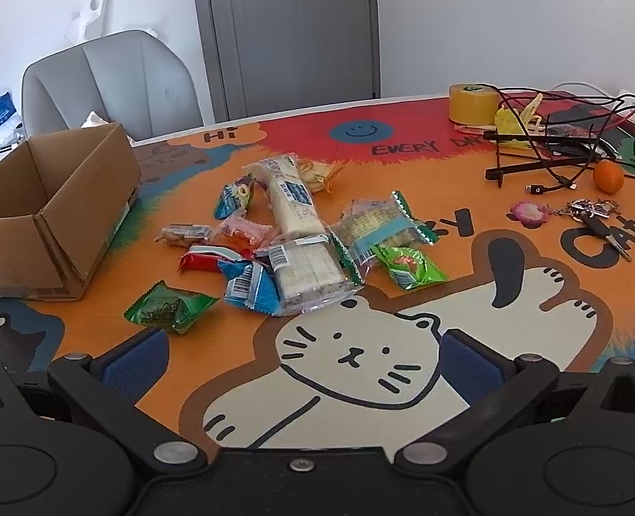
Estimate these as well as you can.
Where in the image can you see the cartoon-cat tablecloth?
(346, 366)

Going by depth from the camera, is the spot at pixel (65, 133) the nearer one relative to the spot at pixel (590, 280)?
No

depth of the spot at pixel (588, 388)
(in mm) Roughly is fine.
71 mm

